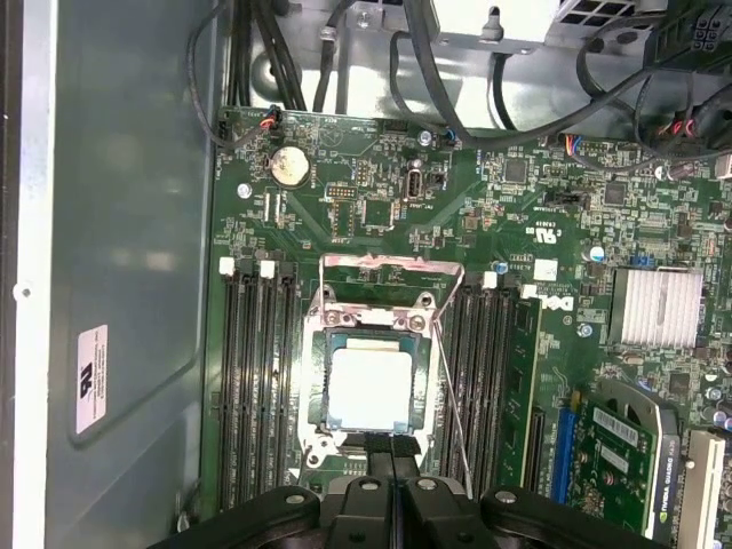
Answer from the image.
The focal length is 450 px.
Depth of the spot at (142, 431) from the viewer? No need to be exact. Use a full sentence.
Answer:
From where the picture was taken, the spot at (142, 431) is about 18 centimetres away.
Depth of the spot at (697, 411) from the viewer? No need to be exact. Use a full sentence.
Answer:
From where the picture was taken, the spot at (697, 411) is about 27 centimetres away.
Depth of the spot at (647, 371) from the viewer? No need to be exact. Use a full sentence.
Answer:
From where the picture was taken, the spot at (647, 371) is about 26 centimetres away.
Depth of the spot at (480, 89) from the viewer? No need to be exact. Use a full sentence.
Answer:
From where the picture was taken, the spot at (480, 89) is about 26 centimetres away.
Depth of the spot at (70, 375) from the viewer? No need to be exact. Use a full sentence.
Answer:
From where the picture was taken, the spot at (70, 375) is about 13 centimetres away.
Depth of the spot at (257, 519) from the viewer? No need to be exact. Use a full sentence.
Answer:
From where the picture was taken, the spot at (257, 519) is about 10 centimetres away.
